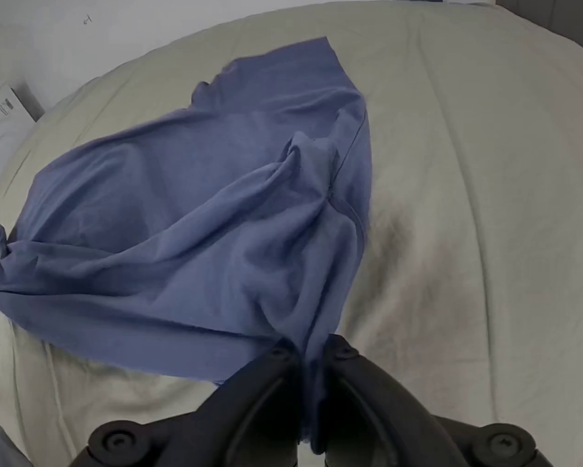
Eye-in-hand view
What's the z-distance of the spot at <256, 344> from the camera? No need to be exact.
Approximately 6 in
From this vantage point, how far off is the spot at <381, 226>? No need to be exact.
Approximately 7 in
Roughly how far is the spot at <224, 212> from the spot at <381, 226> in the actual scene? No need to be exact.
Approximately 4 in
